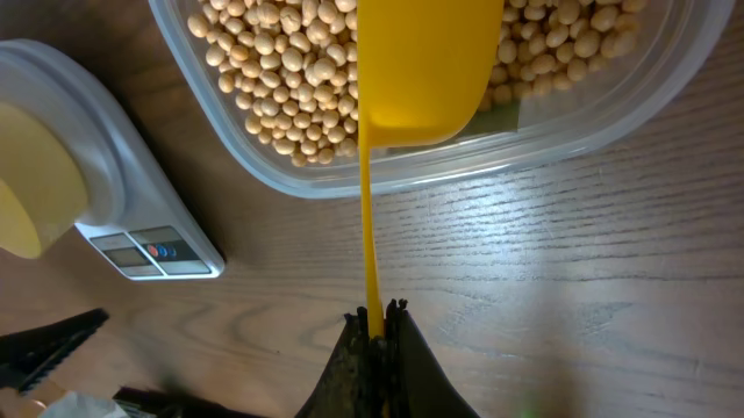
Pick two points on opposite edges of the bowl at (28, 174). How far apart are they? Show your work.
Actual size ≈ 8.7 cm
Edge pixels: (44, 125), (44, 251)
Size in the image = 251 - 125 = 126 px
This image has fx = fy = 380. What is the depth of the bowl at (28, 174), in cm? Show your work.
Depth = focal length × actual size / size in the image = 380 × 8.7 / 126 = 26.2 cm
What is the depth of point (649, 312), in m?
0.202
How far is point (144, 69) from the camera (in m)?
0.252
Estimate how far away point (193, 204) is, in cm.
31.0
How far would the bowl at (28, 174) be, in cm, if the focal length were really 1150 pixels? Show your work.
Depth = focal length × actual size / size in the image = 1150 × 8.7 / 126 = 79.4 cm
